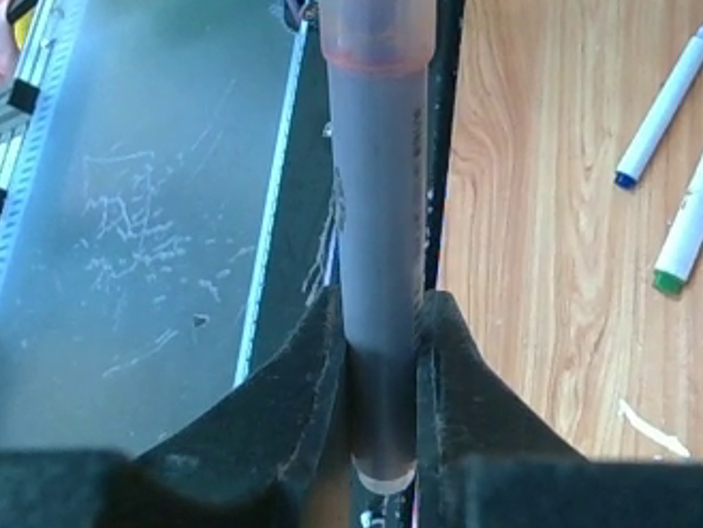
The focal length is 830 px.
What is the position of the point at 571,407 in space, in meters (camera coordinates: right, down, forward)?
(0.089, 0.057, 0.333)

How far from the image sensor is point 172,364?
526 millimetres

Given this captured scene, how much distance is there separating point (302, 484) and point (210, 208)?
1.632 feet

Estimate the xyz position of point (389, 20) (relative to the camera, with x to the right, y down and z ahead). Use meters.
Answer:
(0.004, -0.025, 0.084)

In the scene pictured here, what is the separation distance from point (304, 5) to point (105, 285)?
244 millimetres

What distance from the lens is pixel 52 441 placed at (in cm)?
59.2

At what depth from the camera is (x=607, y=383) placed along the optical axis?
0.325 metres

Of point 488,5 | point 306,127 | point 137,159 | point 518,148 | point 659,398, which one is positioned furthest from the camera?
point 137,159

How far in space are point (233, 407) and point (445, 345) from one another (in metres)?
0.033

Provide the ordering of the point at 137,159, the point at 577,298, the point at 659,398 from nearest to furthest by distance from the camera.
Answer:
the point at 659,398
the point at 577,298
the point at 137,159

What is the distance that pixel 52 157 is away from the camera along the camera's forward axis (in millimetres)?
756

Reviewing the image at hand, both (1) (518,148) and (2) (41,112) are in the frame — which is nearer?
(1) (518,148)

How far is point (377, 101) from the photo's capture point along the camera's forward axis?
90 millimetres

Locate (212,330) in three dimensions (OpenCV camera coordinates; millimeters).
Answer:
(-82, 39, 509)

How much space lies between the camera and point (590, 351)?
33.4 centimetres

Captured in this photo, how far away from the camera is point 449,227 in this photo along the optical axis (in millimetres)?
409

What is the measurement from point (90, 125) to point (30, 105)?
13.7 centimetres

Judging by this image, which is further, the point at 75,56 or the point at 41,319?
the point at 75,56

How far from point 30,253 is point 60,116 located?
137 millimetres

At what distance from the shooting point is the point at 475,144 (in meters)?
0.414

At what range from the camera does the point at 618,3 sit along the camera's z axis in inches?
14.90

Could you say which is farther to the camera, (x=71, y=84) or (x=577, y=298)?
(x=71, y=84)
